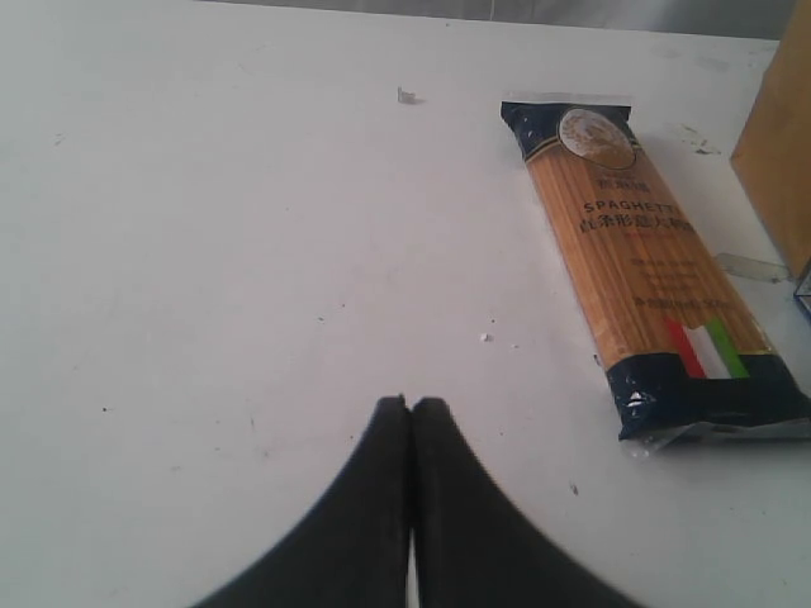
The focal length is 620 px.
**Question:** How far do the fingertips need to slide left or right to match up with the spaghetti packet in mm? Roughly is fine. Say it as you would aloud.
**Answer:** One hundred thirty-eight millimetres right.

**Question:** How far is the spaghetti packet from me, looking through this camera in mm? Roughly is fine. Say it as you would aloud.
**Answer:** Three hundred fifty-eight millimetres.

